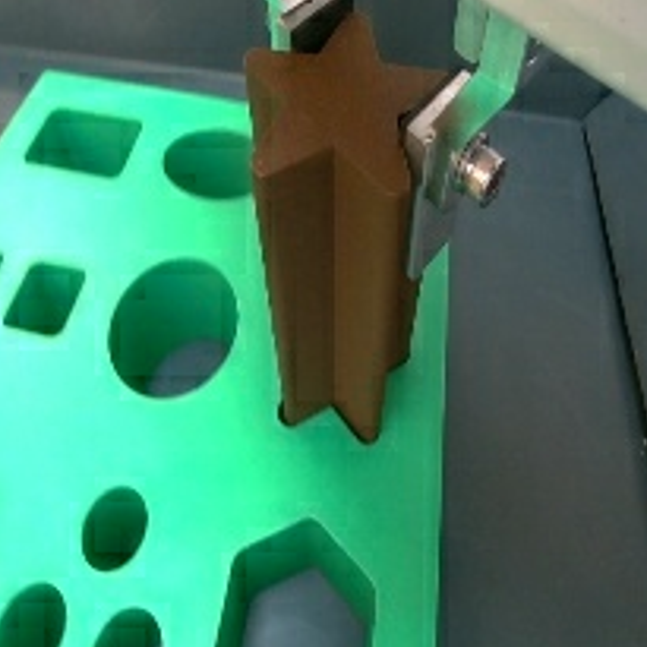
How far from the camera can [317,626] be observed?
203 millimetres

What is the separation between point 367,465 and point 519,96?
0.848 ft

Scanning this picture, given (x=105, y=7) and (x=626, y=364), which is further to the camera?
(x=105, y=7)

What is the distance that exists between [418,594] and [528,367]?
5.27 inches

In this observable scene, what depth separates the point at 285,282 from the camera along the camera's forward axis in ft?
0.457

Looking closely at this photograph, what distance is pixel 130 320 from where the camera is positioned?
226 mm

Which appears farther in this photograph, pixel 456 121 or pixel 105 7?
pixel 105 7

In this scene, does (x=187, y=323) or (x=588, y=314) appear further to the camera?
(x=588, y=314)

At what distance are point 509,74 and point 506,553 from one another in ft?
0.578

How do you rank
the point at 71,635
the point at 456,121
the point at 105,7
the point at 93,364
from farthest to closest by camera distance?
1. the point at 105,7
2. the point at 93,364
3. the point at 71,635
4. the point at 456,121

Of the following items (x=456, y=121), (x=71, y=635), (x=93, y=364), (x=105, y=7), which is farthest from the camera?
(x=105, y=7)

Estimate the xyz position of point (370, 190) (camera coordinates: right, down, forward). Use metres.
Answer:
(0.011, -0.024, 0.117)

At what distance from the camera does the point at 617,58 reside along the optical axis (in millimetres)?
68

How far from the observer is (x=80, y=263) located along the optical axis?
0.734ft

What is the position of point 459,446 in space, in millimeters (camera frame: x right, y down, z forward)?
(67, 46, 243)

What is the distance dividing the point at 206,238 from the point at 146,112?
0.081 metres

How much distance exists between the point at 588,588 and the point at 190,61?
1.159ft

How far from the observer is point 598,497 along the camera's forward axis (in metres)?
0.233

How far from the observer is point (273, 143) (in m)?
0.122

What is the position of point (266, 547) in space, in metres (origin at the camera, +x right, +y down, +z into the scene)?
(-0.020, 0.060, 0.179)

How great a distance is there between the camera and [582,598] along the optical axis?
0.701 ft

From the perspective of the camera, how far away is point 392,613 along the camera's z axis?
0.539 feet

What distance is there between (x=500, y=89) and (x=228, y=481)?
0.443 feet
